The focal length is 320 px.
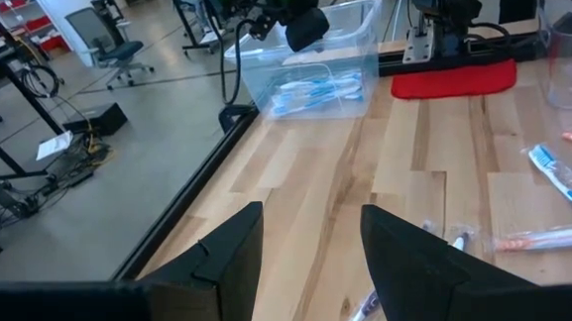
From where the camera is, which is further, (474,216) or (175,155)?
(175,155)

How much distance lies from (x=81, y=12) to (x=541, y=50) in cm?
444.8

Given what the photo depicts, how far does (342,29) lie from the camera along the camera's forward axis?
2.022ft

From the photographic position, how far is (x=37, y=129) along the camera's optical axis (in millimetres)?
3489

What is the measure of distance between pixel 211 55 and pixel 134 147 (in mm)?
1795

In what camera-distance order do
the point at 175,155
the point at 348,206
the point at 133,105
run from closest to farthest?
the point at 348,206 → the point at 175,155 → the point at 133,105

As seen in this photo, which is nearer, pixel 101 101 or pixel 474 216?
pixel 474 216

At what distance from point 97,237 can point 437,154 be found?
2.098 meters

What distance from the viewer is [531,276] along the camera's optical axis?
28.1 cm

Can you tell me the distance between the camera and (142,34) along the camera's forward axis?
5.127 metres

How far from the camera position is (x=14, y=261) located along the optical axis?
6.589ft

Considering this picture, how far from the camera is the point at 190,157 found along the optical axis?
2.358 meters

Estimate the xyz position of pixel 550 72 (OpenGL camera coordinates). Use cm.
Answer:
(36.3, 12.0, -43.9)

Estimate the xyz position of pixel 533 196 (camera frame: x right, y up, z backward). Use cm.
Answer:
(26.4, -3.9, -34.1)

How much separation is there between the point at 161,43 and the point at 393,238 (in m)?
5.678

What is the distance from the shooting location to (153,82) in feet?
13.160

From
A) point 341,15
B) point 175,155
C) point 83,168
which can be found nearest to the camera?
point 341,15

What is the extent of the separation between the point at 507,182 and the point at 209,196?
400mm

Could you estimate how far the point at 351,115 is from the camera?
1.852ft

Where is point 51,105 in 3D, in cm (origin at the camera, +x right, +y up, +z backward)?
(-251.8, 58.9, -338.2)

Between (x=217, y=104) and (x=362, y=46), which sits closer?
(x=362, y=46)

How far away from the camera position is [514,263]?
29.4cm

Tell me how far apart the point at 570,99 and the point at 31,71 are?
3.390 metres
